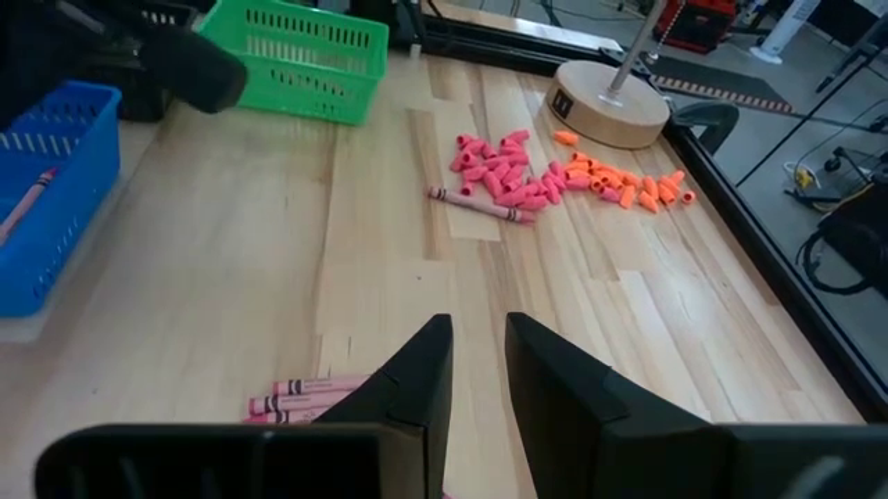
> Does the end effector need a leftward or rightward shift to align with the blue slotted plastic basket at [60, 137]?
left
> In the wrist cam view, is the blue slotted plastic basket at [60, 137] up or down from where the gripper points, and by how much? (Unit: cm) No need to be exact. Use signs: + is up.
2
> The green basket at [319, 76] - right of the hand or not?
no
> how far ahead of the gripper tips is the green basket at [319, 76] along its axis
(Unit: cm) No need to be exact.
31
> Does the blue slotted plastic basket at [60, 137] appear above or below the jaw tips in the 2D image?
above
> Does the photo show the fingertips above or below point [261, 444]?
above
